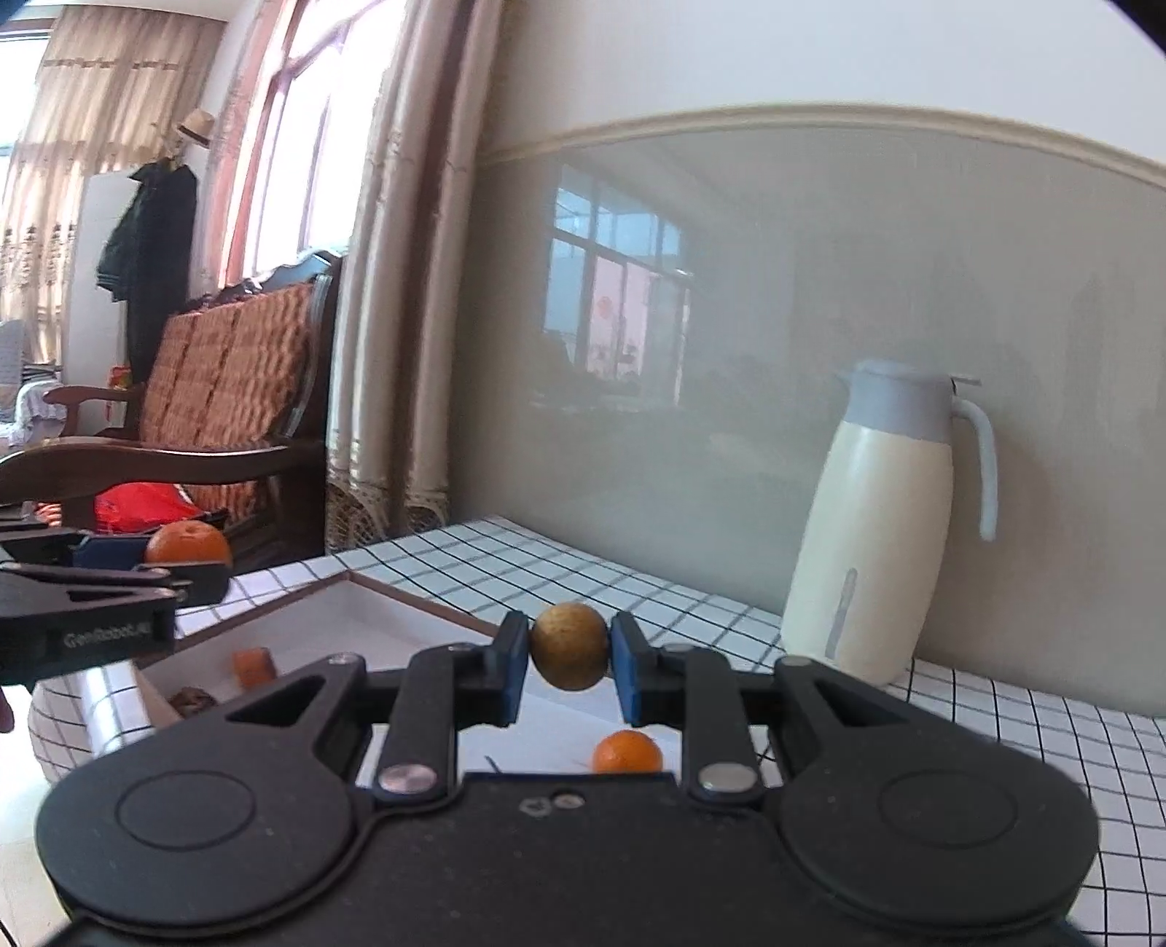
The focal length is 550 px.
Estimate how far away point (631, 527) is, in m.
0.663
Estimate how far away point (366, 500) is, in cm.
75.1
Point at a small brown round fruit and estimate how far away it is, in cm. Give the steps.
Location: (569, 653)
Edges: (567, 602), (572, 691)
Apparent span = sqrt((572 - 567)^2 + (691 - 602)^2) = 89 px
True span ≈ 2.3 cm
Depth = focal length * true span / apparent span = 550 * 2.3 / 89 = 14.2 cm
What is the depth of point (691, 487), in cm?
60.9
